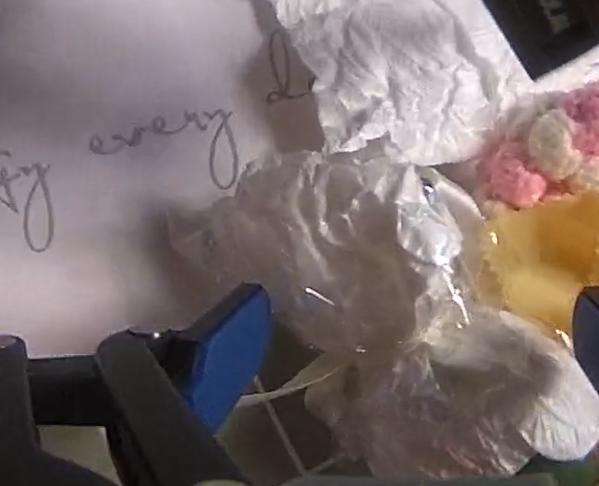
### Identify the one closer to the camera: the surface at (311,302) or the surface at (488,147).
surface at (311,302)

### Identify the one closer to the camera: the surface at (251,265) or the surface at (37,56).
surface at (251,265)

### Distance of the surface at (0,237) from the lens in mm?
187

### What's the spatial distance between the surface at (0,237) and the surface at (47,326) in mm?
28

